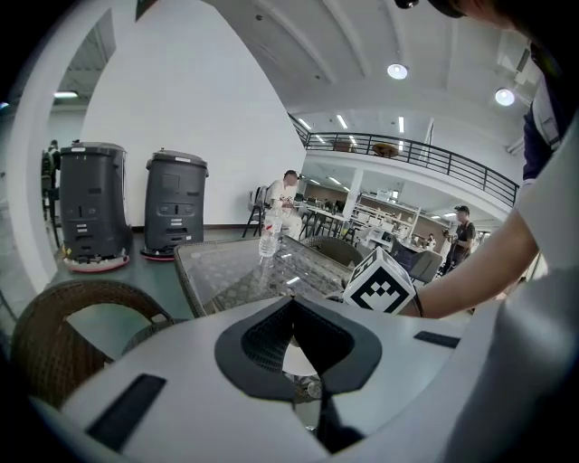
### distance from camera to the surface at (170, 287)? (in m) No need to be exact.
0.85 m

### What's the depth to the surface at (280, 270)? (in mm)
484 mm

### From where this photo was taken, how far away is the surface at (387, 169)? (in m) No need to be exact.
3.16 m

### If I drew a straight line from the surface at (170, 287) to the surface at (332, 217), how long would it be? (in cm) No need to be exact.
230 cm

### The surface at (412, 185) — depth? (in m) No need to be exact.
3.24 m

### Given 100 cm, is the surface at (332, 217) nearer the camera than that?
nope

